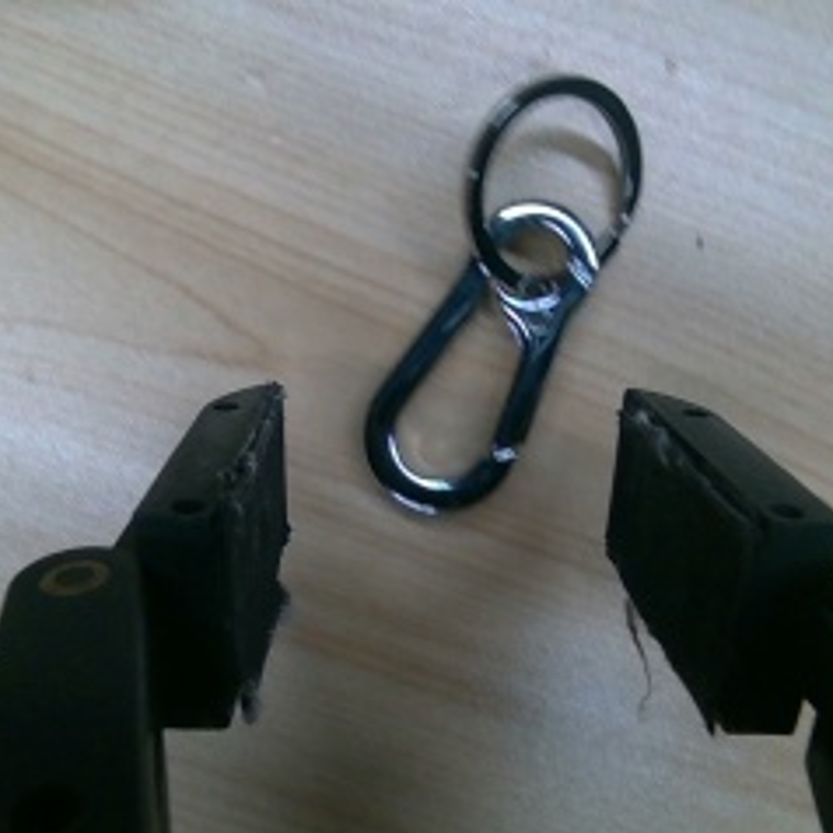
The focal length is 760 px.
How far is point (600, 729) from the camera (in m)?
0.124
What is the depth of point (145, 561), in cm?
7.1
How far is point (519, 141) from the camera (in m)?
0.115
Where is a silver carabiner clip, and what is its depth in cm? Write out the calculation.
Position in the image: (540, 302)
Endpoints: (401, 498), (601, 86)
Span in the image = sqrt((601 - 401)**2 + (498 - 86)**2) = 458 px
Physical span ~ 6.9 cm
Distance from the camera = focal length * physical span / span in the image = 760 * 6.9 / 458 = 11.4 cm
